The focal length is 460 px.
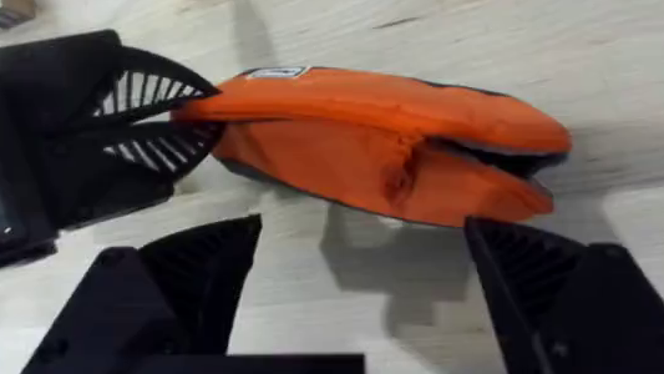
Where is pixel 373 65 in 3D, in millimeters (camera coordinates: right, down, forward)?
(29, -85, 317)

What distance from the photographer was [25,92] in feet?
0.704

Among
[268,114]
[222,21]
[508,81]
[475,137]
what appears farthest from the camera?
[222,21]

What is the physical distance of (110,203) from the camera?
0.734ft

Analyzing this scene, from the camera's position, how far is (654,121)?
0.257 metres

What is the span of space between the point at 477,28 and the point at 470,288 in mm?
170

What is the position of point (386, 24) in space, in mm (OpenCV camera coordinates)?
(38, -113, 314)

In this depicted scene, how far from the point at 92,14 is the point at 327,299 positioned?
31.7 centimetres

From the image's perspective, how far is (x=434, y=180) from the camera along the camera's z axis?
239mm

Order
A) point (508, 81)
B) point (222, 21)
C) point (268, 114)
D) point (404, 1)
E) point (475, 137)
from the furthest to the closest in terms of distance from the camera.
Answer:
point (222, 21)
point (404, 1)
point (508, 81)
point (268, 114)
point (475, 137)

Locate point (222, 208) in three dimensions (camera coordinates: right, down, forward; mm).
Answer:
(-84, 17, 357)

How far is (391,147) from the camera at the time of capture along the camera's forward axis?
8.98 inches

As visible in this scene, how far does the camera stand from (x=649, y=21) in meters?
0.258

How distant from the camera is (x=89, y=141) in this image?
0.739 ft

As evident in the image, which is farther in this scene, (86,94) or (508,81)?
(508,81)

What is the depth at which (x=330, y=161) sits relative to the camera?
0.261m

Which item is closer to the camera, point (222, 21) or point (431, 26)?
point (431, 26)

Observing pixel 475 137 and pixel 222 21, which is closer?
pixel 475 137

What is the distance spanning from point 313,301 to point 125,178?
0.159 m

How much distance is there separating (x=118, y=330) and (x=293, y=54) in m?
0.261

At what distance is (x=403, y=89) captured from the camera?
0.232 meters

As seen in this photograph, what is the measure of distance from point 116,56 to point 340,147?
0.397 ft

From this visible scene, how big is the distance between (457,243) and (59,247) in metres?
0.342
